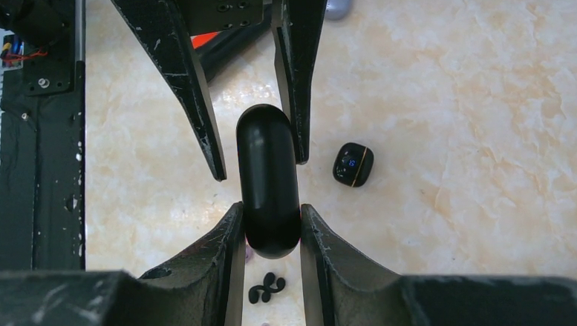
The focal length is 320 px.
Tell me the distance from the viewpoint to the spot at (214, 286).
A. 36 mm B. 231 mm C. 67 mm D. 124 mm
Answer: C. 67 mm
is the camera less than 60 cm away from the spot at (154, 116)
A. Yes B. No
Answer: A. Yes
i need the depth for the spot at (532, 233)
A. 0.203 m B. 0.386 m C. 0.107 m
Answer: B. 0.386 m
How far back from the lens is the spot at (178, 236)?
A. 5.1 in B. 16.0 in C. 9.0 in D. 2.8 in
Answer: B. 16.0 in
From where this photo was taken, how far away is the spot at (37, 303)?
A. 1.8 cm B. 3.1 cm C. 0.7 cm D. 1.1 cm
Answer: B. 3.1 cm
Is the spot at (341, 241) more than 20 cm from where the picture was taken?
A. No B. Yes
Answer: A. No
